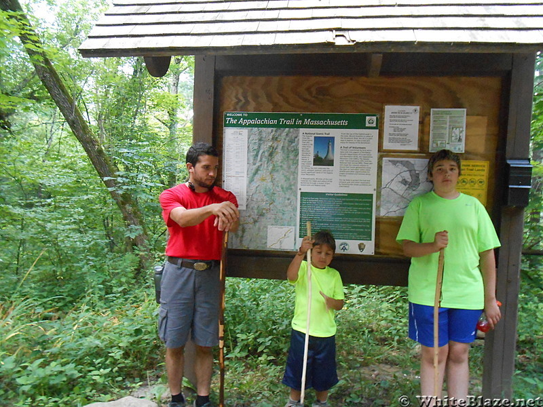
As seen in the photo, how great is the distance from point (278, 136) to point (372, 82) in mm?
897

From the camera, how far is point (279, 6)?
9.00 feet

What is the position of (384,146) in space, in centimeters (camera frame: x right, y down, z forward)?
(95, -48, 297)

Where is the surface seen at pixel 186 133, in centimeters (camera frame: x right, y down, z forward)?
(-272, -224, 1141)

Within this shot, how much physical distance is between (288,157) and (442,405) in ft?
7.44

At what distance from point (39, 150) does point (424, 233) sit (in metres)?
9.93

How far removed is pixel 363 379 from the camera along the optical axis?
371 cm

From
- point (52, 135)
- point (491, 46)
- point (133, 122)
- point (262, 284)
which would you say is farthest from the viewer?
point (52, 135)

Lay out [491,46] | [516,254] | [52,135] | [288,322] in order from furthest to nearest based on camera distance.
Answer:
[52,135] > [288,322] > [516,254] > [491,46]

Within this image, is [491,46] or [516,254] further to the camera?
[516,254]

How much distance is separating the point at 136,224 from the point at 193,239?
482cm

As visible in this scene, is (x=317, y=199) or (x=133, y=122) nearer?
(x=317, y=199)

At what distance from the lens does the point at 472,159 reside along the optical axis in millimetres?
2900

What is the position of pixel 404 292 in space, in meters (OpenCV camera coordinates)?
(2.19, 1.47, 5.82)

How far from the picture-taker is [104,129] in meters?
8.97

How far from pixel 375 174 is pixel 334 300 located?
110 centimetres

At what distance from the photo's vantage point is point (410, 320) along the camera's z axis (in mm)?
2777

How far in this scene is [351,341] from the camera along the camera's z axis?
14.4ft

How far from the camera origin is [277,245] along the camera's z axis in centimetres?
312

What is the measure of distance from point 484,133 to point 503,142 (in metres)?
0.15

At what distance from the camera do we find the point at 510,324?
9.31 feet

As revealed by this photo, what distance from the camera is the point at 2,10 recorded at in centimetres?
600
